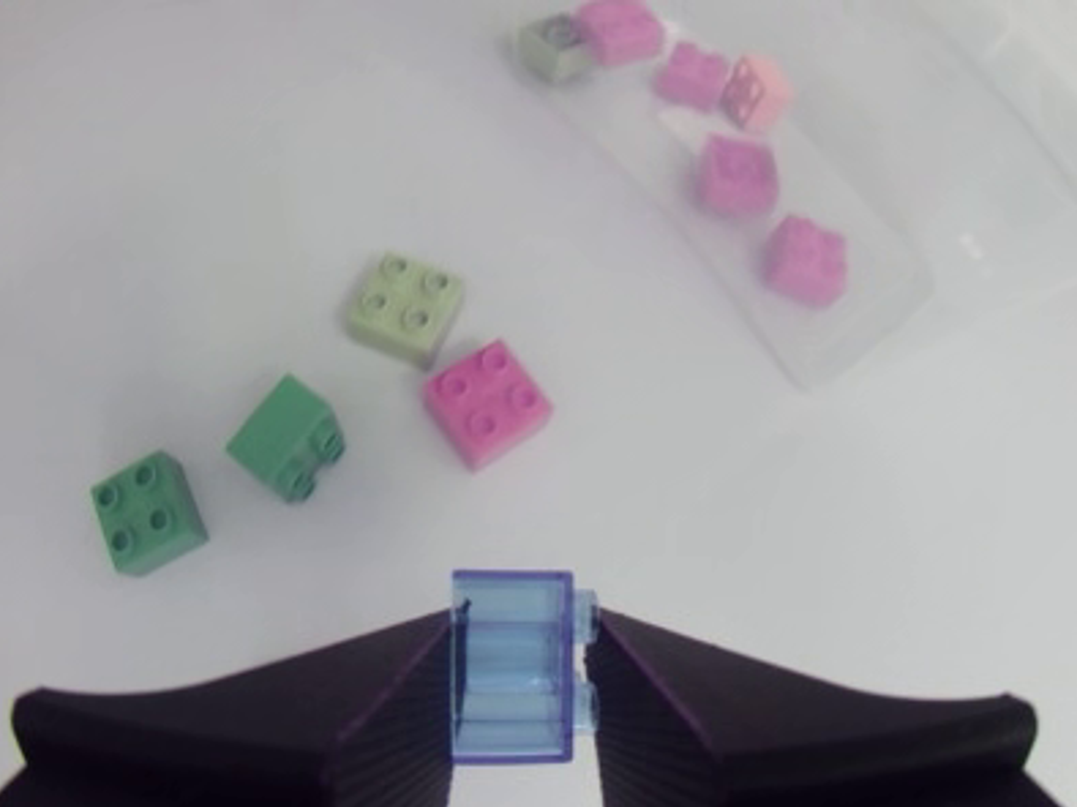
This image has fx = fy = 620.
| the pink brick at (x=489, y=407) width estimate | 3.3 centimetres |
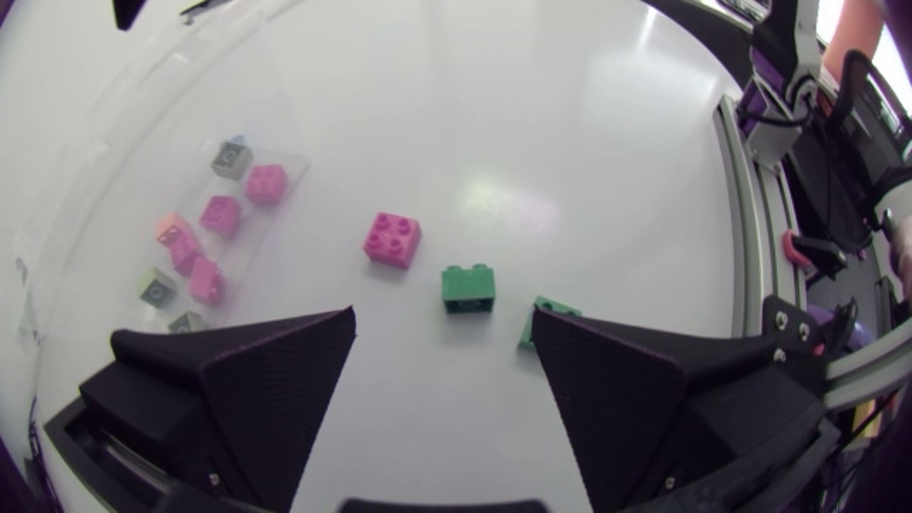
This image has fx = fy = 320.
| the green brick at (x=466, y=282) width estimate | 3.0 centimetres |
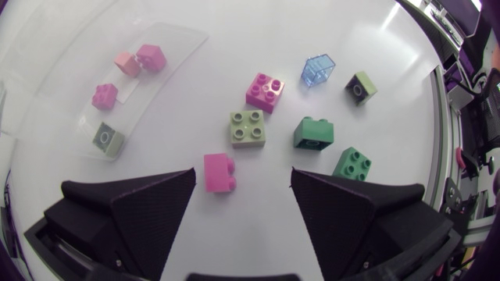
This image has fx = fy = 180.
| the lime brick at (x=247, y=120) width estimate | 3.0 centimetres |
